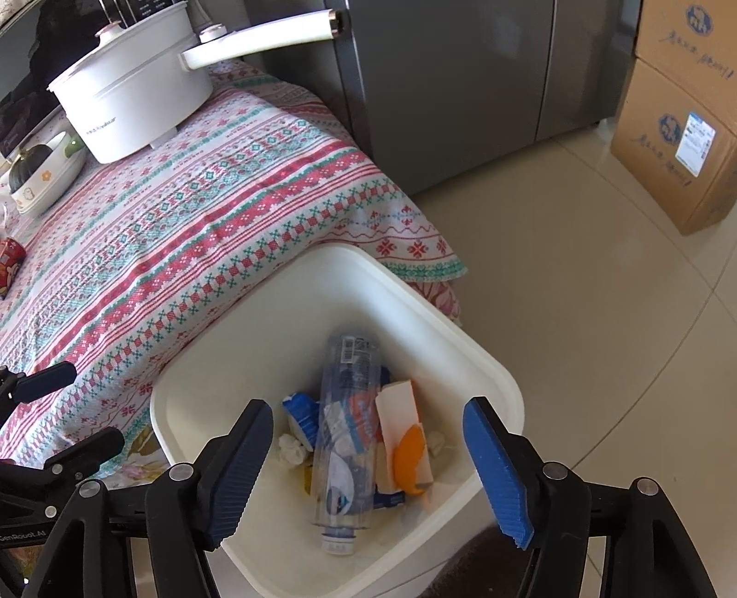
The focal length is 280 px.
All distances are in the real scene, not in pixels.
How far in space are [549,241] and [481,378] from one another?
1.469 feet

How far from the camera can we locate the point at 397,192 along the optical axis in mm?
249

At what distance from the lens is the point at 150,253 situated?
235 mm

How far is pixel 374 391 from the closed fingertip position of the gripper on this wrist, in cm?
21.1

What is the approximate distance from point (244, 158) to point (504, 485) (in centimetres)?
32.6

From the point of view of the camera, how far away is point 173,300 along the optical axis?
204mm

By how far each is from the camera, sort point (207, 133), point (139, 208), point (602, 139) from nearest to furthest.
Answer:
point (139, 208)
point (207, 133)
point (602, 139)

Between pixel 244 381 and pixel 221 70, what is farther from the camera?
pixel 221 70

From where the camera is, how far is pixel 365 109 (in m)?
0.391

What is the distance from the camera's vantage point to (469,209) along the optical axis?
23.23 inches

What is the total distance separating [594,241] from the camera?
52.4 cm

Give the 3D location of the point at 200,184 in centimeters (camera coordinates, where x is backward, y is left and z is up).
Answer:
(-27.4, 16.5, 12.2)

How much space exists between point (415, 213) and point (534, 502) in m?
0.236

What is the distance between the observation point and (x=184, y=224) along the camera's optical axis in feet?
0.800

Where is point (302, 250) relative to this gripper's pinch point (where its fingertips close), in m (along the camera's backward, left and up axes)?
(-0.114, 0.051, 0.080)

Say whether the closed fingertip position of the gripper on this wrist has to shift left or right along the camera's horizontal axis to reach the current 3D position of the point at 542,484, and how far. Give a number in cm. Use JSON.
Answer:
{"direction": "right", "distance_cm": 4.3}

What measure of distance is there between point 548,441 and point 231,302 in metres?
0.425

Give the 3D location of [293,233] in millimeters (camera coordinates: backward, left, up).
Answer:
(-224, 53, 53)

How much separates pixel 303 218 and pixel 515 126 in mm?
560

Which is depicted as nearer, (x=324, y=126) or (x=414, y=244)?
(x=414, y=244)

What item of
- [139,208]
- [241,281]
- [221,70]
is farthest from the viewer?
[221,70]

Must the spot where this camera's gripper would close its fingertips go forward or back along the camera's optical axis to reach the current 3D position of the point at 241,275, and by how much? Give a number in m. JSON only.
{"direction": "forward", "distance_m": 0.086}

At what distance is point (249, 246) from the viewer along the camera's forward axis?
0.216 m

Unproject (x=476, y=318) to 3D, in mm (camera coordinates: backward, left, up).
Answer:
(-483, -166, -16)

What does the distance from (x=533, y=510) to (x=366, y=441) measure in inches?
10.57

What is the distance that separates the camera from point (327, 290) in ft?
0.942

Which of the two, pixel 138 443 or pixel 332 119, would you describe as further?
pixel 332 119
